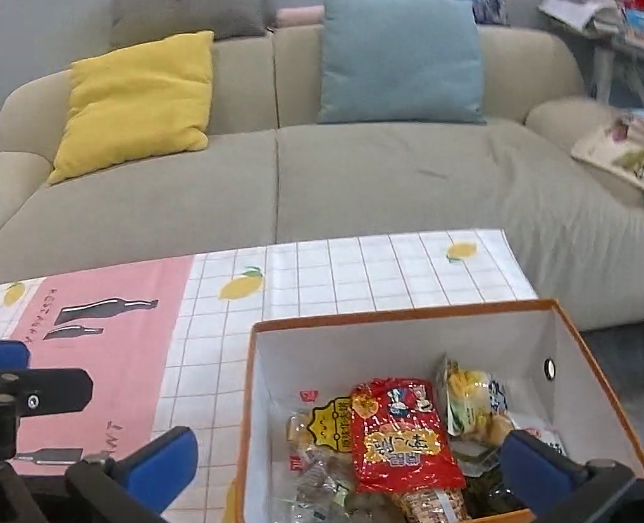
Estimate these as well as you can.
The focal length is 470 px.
distance from camera to the yellow cushion seen at (140, 97)? Tell me briefly.
Close to 114.0 centimeters.
What's the distance from my viewpoint to the green-yellow pack seen at (469, 400)? Tell me briefly.
Roughly 38.8 centimeters from the viewpoint.
How much distance separates the camera from the yellow pack seen at (327, 419)? Tell me briefly.
Maybe 42.2 centimeters.
Distance of the blue cushion seen at (400, 59) from the lens? Tell me briefly.
The camera is 117.2 centimeters from the blue cushion seen at (400, 59).
I'd like to know the distance between the sofa seen at (359, 179) and the yellow pack seen at (327, 419). Tell me briefly.
It's about 58.9 centimeters.
Looking at this photo, would you say the spot at pixel (434, 498) is nearer to the camera than the spot at pixel (605, 350)?
yes
From the camera, how far is the spot at pixel (378, 317)? Tell me briefly.
Depth: 42.3 centimeters.
For the log: distance between the blue cushion seen at (400, 59) and the red pack seen at (403, 444)? Tell me briefly.
About 107.5 centimeters.
